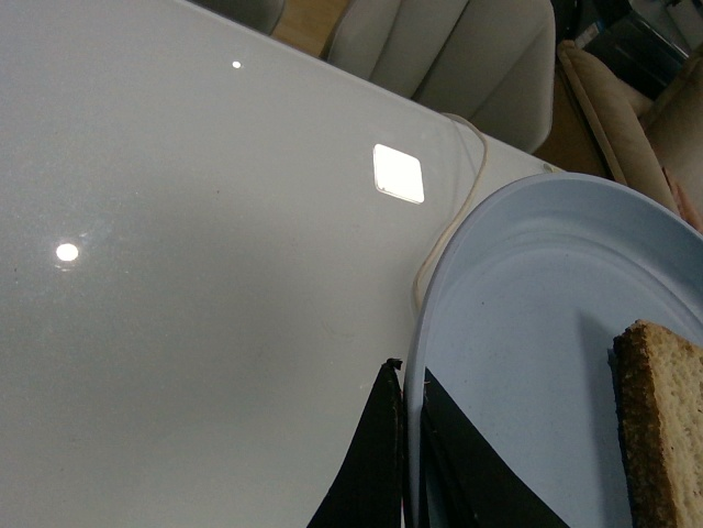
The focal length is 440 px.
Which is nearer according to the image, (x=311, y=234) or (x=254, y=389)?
(x=254, y=389)

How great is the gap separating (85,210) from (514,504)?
0.386 metres

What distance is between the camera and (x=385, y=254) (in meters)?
0.496

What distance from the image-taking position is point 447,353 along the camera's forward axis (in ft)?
0.391

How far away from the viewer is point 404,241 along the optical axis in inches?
20.56

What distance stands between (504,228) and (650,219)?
7.0cm

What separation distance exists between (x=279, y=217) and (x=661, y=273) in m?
0.340

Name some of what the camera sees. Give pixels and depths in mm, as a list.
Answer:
- bread (665,418): 133 mm

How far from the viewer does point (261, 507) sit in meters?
0.318

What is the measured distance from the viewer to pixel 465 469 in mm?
68

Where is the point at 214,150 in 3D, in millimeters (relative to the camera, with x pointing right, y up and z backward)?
(-140, 122, -445)

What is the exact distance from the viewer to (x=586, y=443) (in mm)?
130

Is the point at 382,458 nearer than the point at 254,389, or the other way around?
the point at 382,458

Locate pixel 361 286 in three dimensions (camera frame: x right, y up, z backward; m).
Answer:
(0.010, -0.017, -0.459)

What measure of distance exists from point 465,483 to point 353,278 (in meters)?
0.393

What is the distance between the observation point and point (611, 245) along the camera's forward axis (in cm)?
16.9

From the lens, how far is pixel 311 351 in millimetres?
394

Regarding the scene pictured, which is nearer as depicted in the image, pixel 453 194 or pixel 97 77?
pixel 97 77
